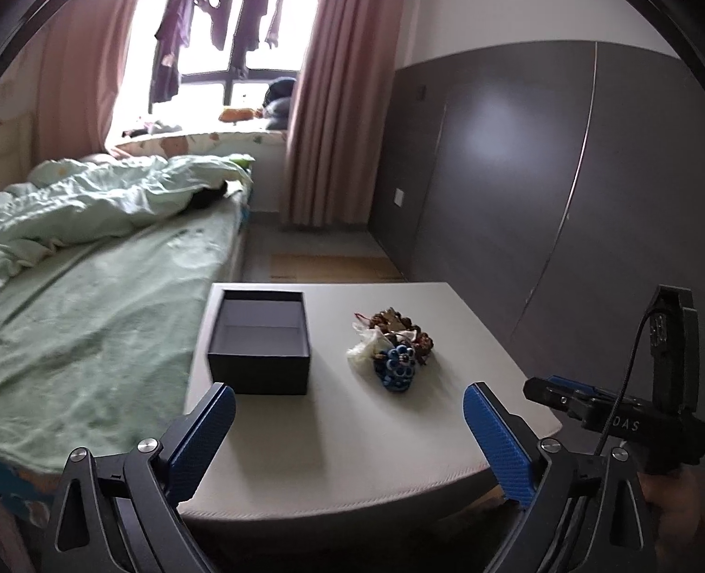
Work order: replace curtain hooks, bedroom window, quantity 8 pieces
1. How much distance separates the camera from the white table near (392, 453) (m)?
0.234 meters
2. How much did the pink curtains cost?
The photo doesn't show what the curtains cost, so I can't tell.
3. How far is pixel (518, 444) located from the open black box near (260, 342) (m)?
0.315 meters
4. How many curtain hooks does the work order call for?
8 pieces
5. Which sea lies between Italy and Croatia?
The Adriatic Sea lies between Italy and Croatia.
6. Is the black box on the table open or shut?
It is open, with its pale interior showing.
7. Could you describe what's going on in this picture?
A gripper with blue pads on its jaws is held over a pale table in a bedroom. On the table are a black box and a small cluster of beaded items in brown, blue and cream. Behind it are a bed with green bedding, pink curtains, a bright window with clothes hanging in front of it, and dark wall panels.
